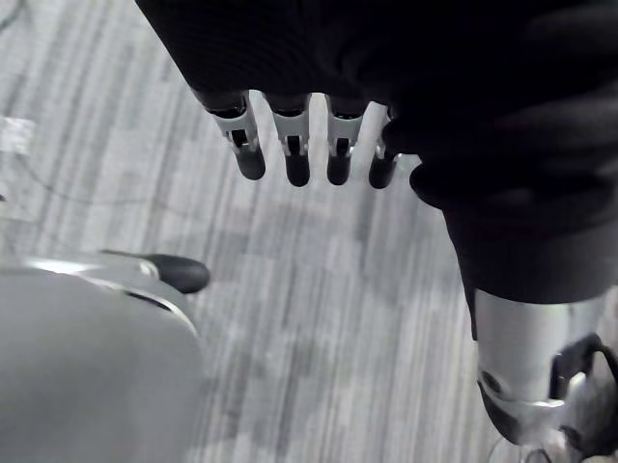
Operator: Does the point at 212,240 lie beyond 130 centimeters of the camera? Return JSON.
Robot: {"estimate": false}
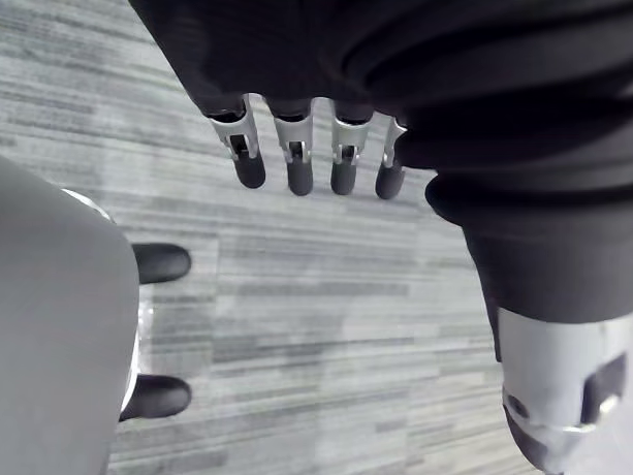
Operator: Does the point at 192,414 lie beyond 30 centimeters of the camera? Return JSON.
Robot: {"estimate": true}
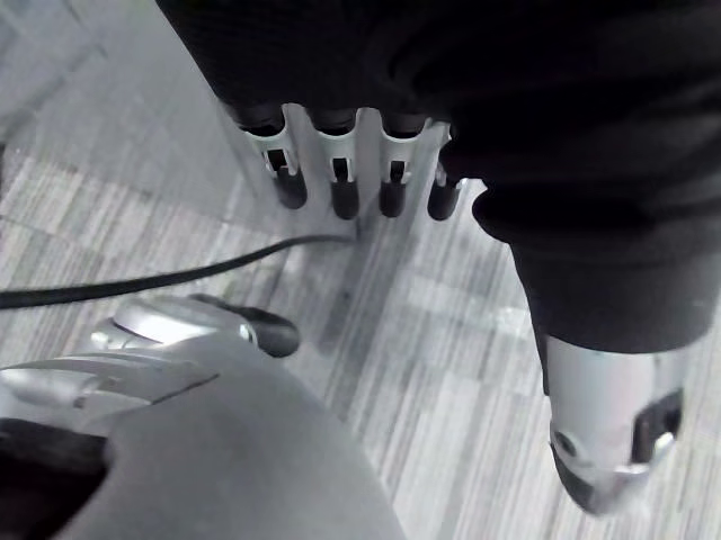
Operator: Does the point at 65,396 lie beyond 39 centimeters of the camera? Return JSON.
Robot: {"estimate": false}
